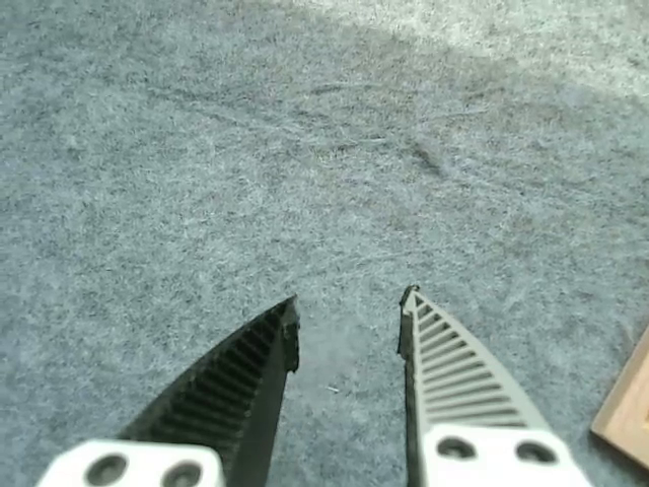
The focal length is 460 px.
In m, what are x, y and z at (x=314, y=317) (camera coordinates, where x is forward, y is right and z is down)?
(0.168, -0.003, 0.027)

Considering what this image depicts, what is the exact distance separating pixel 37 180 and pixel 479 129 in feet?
0.583

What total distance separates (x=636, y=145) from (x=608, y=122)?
0.54 inches

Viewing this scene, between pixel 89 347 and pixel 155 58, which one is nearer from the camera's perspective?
pixel 89 347

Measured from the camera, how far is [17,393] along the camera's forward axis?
16.7 centimetres

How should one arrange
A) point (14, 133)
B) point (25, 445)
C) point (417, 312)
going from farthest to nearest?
point (14, 133), point (25, 445), point (417, 312)

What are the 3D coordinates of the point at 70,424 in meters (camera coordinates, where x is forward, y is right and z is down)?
(0.165, -0.091, 0.065)

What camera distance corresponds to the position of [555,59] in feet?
0.611

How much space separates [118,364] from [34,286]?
0.148 feet

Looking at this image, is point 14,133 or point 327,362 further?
point 14,133

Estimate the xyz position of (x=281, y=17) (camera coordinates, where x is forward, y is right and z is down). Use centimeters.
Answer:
(19.4, -1.8, -9.5)

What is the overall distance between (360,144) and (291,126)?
0.029 metres

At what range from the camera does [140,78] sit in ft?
0.630

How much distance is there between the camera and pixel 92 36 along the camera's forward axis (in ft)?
0.647

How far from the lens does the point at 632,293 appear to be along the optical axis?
168 millimetres

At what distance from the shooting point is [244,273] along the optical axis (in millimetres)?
172

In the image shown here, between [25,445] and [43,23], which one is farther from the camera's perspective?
[43,23]

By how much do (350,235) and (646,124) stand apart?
12.5 cm

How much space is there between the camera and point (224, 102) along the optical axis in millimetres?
188

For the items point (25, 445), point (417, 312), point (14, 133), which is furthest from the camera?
point (14, 133)

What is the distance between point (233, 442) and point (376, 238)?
10.6 cm

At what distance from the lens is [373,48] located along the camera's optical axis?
19.0cm

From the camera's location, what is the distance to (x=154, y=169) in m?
0.183
